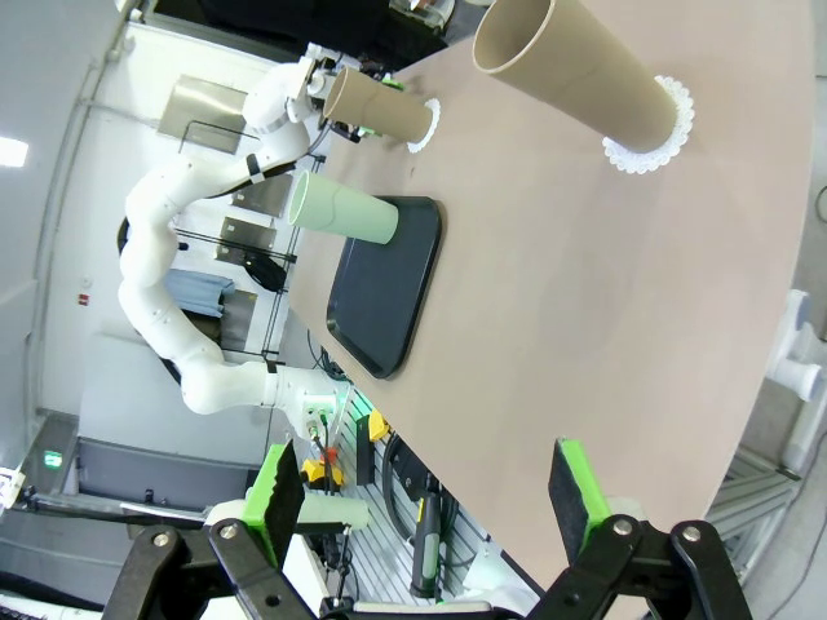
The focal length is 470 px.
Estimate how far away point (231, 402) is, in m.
1.073
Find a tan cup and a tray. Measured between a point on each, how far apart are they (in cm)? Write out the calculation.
Tan cup: pixel (574, 71), depth ~ 26.0 cm
Tray: pixel (383, 291), depth ~ 71.6 cm
Gap across the image ~ 19.0 cm
Depth gap = 71.6 - 26.0 = 45.6 cm
Distance = sqrt(gap across the image**2 + depth gap**2) = sqrt(19.0**2 + 45.6**2) = 49.4 cm
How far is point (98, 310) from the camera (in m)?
3.727
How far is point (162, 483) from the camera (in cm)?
432.0
